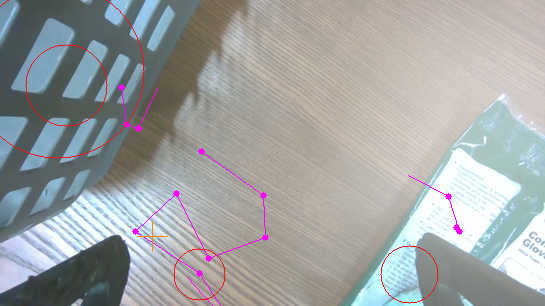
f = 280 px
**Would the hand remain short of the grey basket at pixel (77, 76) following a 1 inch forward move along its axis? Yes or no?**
yes

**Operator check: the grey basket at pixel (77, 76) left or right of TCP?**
left

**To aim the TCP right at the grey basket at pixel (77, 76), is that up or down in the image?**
up

